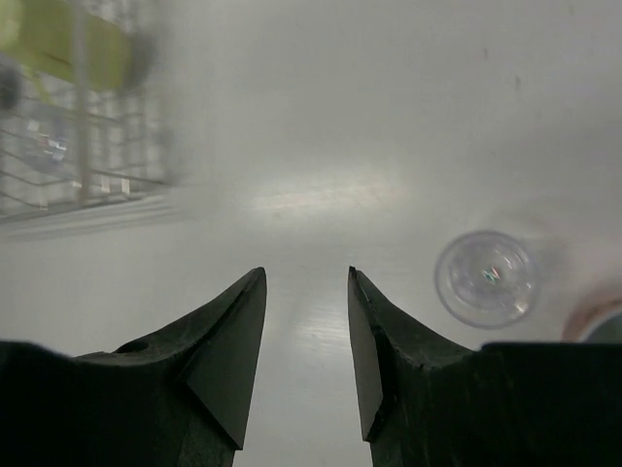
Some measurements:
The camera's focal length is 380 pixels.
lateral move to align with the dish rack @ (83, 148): Left by 8.7 inches
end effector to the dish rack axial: 8.3 inches
